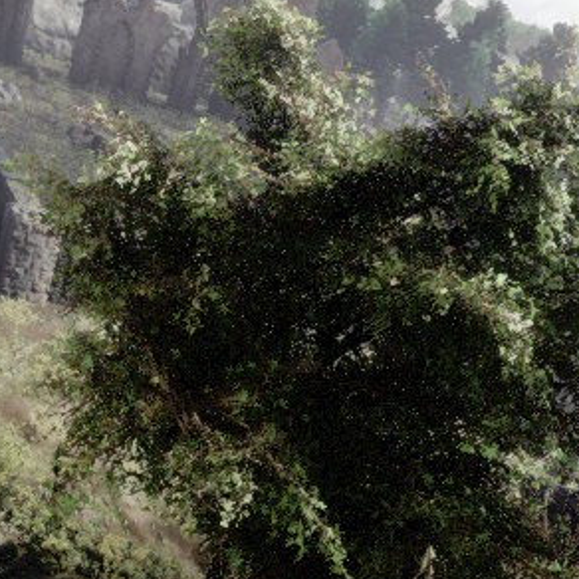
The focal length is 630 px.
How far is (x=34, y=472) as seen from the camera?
1177 centimetres

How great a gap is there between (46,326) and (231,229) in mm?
12170

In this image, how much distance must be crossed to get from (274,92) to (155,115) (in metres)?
33.6

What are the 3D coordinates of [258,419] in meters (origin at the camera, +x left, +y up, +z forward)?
(0.31, -1.19, 5.65)

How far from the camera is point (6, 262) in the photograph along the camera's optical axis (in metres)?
16.4

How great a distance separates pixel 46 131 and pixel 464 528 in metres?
28.8

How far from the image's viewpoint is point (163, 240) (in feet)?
23.7

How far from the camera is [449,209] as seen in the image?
6.74 metres

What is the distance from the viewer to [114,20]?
39.5 meters

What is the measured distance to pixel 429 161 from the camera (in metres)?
6.01

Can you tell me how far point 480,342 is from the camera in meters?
5.63

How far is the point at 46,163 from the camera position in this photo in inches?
1012

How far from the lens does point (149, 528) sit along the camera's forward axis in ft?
40.4

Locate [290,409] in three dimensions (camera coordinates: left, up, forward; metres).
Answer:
(0.02, -1.12, 5.78)

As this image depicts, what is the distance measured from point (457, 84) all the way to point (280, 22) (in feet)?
242

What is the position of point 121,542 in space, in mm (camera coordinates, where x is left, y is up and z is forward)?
(3284, -4923, 11616)

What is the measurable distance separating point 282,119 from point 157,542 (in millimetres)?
8415
